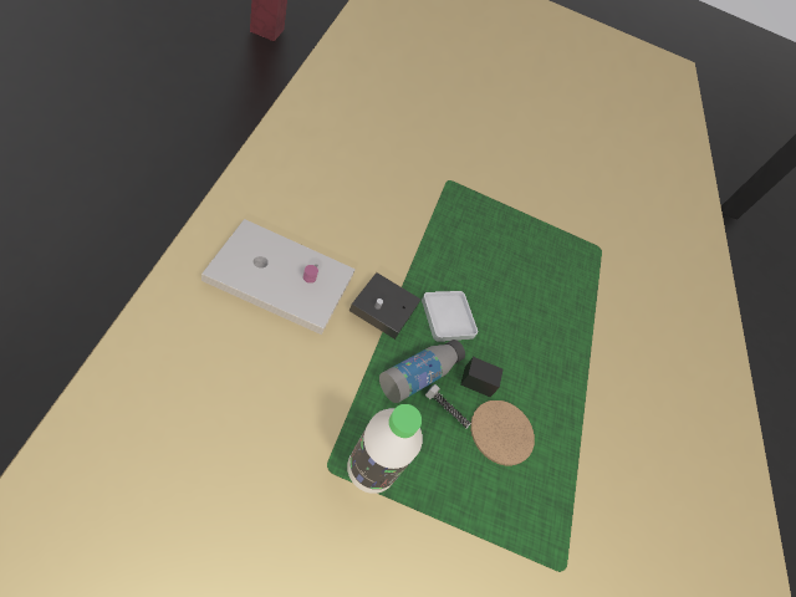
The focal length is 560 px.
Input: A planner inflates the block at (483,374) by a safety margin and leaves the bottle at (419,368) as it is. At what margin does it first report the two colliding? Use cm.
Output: 0.9 centimetres
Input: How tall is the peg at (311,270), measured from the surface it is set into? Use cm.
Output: 1.7 centimetres
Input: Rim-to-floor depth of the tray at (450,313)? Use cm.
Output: 1.0 centimetres
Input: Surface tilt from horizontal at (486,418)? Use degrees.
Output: 0°
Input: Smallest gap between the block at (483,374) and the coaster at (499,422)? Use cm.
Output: 0.6 centimetres
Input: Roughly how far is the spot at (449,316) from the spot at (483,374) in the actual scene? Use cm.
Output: 11.4 centimetres
